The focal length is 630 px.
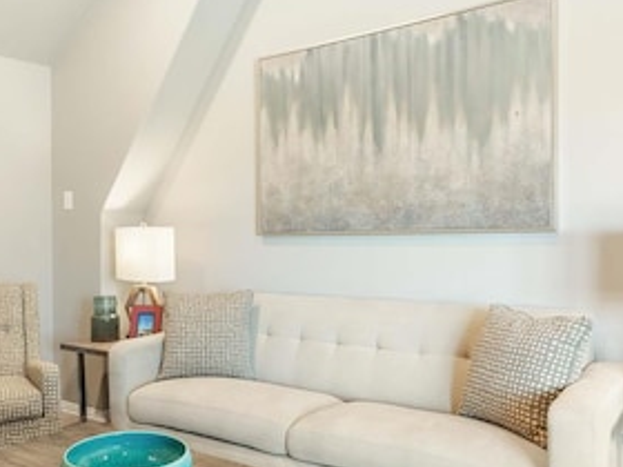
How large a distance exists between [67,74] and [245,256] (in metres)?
1.67

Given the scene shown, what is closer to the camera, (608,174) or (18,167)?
(608,174)

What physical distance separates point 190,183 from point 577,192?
6.83ft

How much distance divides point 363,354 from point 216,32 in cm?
192

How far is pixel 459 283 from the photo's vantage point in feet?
9.47

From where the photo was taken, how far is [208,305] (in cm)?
306

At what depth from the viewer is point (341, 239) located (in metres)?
3.21

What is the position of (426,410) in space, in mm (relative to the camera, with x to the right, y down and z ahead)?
(442, 710, 2564)

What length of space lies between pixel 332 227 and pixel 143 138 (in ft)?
3.97

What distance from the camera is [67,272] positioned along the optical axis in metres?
3.88

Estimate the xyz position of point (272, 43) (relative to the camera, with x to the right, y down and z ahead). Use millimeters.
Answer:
(-226, -1005, 3429)

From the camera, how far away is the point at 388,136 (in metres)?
3.05

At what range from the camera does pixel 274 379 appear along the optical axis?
9.81ft

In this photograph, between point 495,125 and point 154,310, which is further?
point 154,310

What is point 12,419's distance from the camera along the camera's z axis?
2612 millimetres

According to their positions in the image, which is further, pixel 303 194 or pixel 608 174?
pixel 303 194

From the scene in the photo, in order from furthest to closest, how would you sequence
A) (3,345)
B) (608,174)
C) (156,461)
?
1. (3,345)
2. (608,174)
3. (156,461)

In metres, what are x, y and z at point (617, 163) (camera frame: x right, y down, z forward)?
(1.13, -0.26, 2.57)

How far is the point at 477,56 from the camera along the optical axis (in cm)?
281

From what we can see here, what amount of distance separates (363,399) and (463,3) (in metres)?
1.76

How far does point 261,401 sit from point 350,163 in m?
1.24

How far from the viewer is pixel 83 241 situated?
3795mm

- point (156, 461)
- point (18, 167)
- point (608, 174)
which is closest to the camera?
point (156, 461)
